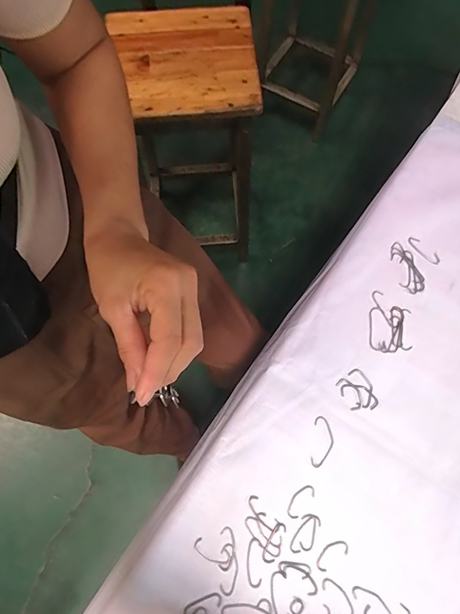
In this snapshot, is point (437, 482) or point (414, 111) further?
point (414, 111)

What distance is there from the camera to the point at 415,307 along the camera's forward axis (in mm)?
383

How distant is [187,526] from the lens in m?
0.33

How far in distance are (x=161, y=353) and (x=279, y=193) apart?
1.14 m

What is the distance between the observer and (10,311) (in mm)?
340

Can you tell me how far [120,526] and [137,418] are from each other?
1.570 ft

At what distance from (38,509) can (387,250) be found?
115.7 cm

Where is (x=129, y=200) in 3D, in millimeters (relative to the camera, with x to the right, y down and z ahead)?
(-80, -84, 286)

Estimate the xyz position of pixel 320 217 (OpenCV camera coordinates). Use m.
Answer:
(0.327, -0.325, 1.313)

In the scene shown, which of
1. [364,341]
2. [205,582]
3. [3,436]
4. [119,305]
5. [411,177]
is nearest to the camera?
[119,305]

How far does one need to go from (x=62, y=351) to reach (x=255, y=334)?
0.28 meters

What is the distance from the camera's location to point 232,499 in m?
0.33

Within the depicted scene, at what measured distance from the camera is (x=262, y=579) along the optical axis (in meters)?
0.31

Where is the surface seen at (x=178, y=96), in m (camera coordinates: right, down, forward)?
(-0.095, -0.387, 0.667)

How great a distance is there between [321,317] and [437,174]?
236 millimetres

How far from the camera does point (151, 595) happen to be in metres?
0.31

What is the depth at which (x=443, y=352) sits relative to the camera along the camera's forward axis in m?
0.37

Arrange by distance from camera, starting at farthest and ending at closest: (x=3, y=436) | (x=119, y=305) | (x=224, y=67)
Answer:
(x=3, y=436) > (x=224, y=67) > (x=119, y=305)

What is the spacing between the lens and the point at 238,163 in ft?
2.71

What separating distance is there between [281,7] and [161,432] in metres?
1.43

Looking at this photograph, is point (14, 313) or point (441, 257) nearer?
point (14, 313)

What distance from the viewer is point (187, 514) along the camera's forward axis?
0.33m

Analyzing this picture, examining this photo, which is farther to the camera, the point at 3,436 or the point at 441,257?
the point at 3,436
